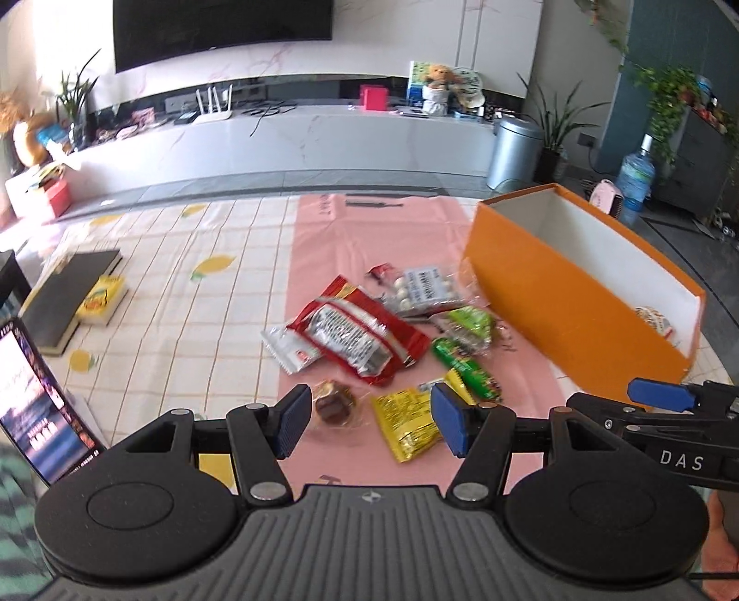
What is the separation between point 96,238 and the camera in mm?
467

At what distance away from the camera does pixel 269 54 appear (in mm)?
1381

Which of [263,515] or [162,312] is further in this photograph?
[162,312]

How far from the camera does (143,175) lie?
147.4 cm

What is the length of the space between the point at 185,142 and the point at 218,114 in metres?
0.220

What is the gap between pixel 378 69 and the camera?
152.9 cm

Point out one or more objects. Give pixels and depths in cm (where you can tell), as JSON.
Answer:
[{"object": "yellow pack", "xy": [102, 301], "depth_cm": 33.6}, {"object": "yellow packet", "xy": [407, 423], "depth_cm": 27.9}, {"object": "brown sweet", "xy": [333, 405], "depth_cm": 26.8}, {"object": "metal bin", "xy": [513, 150], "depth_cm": 150.0}, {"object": "dark book", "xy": [69, 287]}, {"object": "red bag", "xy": [356, 333], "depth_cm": 32.1}]

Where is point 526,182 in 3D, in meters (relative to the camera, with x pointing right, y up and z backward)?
(0.839, 0.681, -1.639)

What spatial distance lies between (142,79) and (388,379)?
2119mm

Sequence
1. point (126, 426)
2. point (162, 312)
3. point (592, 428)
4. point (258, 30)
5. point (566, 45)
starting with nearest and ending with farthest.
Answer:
point (592, 428)
point (126, 426)
point (162, 312)
point (258, 30)
point (566, 45)

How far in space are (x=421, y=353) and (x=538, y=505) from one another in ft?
0.944

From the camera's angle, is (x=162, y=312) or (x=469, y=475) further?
(x=162, y=312)

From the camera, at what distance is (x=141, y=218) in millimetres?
518

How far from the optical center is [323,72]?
1513 mm

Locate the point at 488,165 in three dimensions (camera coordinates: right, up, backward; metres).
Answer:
(0.663, 0.814, -1.755)

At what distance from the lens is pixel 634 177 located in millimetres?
1745

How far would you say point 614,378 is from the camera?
11.23 inches

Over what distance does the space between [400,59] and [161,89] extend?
52.87 inches
